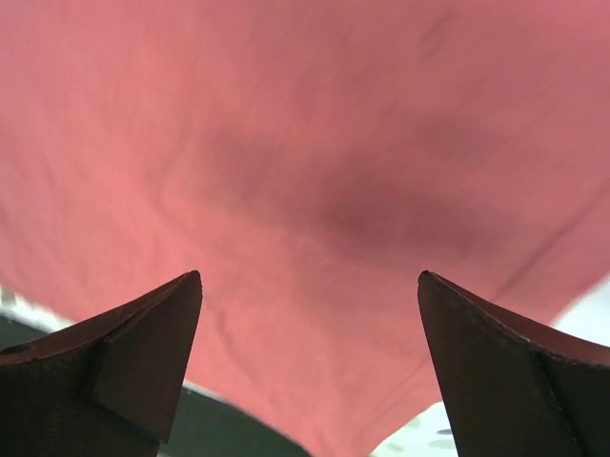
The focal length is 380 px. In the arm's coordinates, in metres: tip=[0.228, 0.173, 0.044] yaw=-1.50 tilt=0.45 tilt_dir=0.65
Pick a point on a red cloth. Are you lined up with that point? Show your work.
Red cloth: at (310, 152)
Spot straight below the gripper: (330, 233)
Error right in the picture ≈ -0.010 m
Error up in the picture ≈ 0.040 m
Picture right, in the arm's axes = (cos(yaw), sin(yaw)) = (cos(-1.50), sin(-1.50)) = (0.071, -0.997)
Picture up, in the arm's axes = (-sin(yaw), cos(yaw)) = (0.997, 0.071)
Move = error right · picture right + error up · picture up = -0.010 · (0.071, -0.997) + 0.040 · (0.997, 0.071) = (0.039, 0.013) m
Target = tip + move = (0.228, 0.173) + (0.039, 0.013) = (0.267, 0.186) m
Distance to move = √(0.039² + 0.013²) = 0.041 m
Lined up (within 0.02 m)? 0.041 ≥ 0.02, so no
